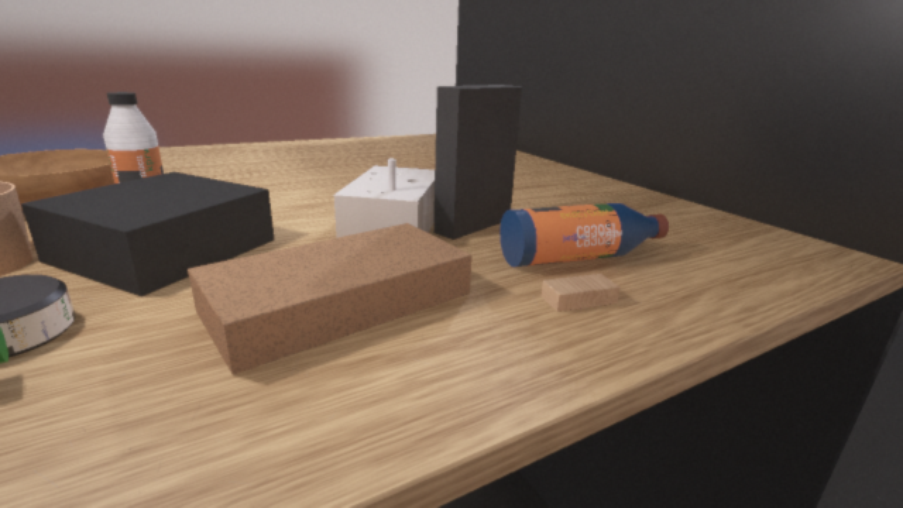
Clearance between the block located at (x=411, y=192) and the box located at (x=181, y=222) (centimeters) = 7.7 centimetres
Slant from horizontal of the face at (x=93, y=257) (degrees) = 90 degrees
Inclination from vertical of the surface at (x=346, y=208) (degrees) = 0 degrees
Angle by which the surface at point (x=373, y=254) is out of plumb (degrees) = 90 degrees
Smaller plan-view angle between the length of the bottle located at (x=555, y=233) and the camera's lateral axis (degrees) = 18 degrees
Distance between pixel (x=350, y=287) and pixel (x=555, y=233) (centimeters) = 23.5 centimetres
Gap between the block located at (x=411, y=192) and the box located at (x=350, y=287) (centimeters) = 2.1 centimetres
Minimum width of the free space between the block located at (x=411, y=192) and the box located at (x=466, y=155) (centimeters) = 0.7 centimetres
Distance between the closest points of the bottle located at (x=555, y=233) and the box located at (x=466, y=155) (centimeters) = 6.7 centimetres
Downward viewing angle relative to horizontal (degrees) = 23 degrees
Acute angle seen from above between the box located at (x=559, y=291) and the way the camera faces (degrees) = 71 degrees
